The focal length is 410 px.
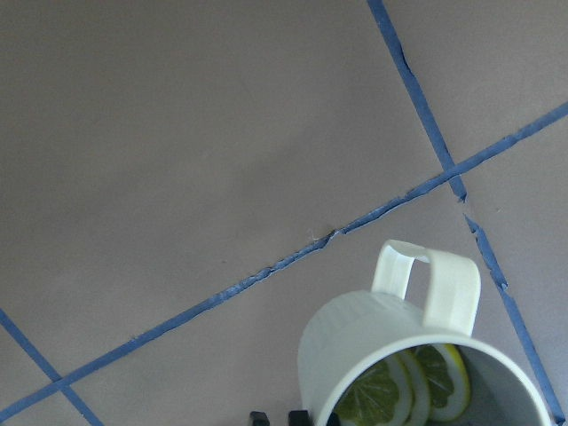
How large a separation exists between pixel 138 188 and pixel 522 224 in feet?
1.084

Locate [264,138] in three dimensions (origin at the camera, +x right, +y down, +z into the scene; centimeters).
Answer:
(-1.6, -6.1, 32.9)

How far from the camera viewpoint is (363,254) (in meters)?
0.362

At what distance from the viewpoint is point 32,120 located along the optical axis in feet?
1.033

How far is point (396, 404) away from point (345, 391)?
25 mm

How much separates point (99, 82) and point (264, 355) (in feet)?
0.885

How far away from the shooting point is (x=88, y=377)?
1.244 ft

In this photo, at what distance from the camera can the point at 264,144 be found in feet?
1.084

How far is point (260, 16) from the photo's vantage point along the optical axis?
0.305 metres

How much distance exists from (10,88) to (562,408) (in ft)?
1.923

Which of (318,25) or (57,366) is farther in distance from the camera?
(57,366)

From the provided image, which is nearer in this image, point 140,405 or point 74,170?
point 74,170

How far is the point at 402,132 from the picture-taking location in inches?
13.16

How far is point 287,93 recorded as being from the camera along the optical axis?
0.321 m

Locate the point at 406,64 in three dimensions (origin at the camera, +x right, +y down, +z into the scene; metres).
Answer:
(0.095, -0.117, 0.320)

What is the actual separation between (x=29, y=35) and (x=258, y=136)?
18.1 centimetres

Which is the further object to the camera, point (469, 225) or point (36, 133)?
point (469, 225)

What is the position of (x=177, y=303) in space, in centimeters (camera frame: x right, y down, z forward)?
(-9.4, 7.7, 36.4)

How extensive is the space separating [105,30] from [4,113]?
100 millimetres

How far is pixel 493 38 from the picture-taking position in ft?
1.044

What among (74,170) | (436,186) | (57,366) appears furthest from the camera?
(57,366)

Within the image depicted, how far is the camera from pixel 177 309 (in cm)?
36.6

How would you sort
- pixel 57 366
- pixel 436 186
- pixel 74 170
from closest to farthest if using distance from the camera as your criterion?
pixel 74 170 < pixel 436 186 < pixel 57 366
